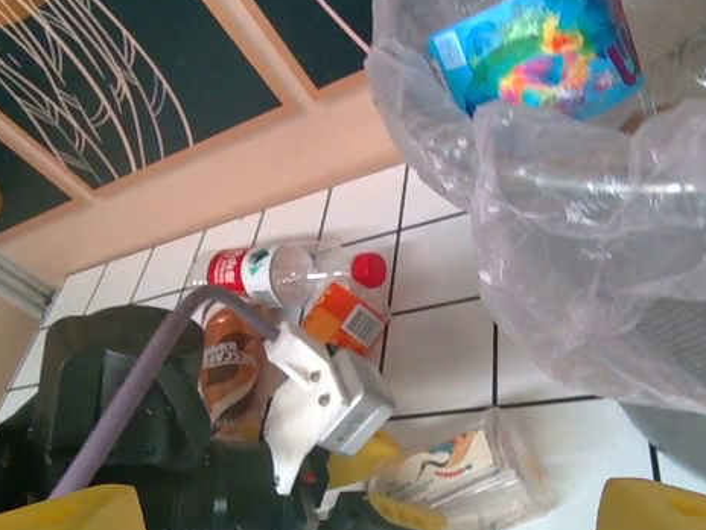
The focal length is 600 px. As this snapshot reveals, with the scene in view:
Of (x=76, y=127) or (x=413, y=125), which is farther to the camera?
(x=76, y=127)

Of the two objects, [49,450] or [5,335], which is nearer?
[49,450]

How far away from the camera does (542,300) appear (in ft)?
0.520

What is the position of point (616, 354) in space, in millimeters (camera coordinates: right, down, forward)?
(71, 24, 161)

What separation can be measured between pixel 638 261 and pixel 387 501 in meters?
0.242

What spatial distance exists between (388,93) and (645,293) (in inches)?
3.97

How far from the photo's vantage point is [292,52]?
58.3 centimetres

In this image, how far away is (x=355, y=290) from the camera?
48.9 centimetres

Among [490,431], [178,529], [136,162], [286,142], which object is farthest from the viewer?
[136,162]

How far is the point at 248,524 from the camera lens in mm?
299

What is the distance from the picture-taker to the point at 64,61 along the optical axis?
62.7cm

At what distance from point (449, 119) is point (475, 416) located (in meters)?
0.304

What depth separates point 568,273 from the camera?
148mm

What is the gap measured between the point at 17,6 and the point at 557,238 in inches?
24.57

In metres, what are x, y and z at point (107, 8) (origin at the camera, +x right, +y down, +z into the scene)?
(-0.231, -0.241, 0.573)

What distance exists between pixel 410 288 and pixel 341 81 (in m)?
0.220

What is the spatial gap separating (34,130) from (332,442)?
0.600m

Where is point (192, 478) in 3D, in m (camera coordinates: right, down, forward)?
(-0.079, 0.105, 0.292)

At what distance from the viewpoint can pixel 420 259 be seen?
21.84 inches

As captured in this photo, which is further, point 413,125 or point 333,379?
point 333,379

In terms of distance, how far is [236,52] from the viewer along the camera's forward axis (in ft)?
1.942

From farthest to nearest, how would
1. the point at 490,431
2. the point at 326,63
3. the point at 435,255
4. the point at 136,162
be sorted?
the point at 136,162, the point at 326,63, the point at 435,255, the point at 490,431

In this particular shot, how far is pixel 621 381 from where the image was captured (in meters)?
0.169
